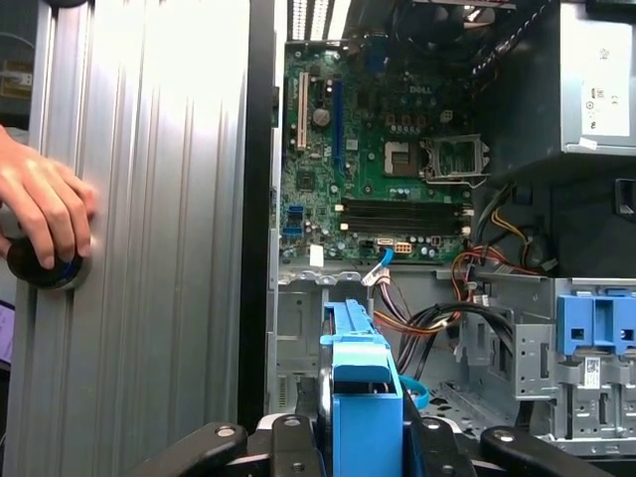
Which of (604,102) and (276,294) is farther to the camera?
(604,102)

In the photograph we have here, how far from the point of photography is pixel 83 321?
1.430 feet

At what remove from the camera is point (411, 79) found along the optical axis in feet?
1.506

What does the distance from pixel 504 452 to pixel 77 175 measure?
1.599 feet

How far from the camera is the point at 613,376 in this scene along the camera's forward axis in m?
0.314

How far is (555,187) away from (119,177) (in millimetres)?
511

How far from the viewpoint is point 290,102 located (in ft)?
1.455

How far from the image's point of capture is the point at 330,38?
17.17 inches

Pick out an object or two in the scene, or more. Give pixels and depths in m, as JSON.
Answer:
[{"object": "round black knob", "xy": [45, 270], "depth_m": 0.391}]

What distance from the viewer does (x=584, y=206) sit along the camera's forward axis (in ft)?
1.387

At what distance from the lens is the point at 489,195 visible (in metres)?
0.471

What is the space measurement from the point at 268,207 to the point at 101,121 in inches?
11.44

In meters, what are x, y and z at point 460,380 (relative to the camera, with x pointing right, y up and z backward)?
(0.170, -0.162, -0.465)

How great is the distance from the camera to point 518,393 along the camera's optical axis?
1.013ft

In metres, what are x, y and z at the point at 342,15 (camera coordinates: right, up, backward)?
(0.025, 0.231, -0.395)

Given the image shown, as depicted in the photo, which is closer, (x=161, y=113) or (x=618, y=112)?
(x=618, y=112)

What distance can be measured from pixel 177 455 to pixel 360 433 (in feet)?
0.167

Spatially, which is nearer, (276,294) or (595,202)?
(276,294)
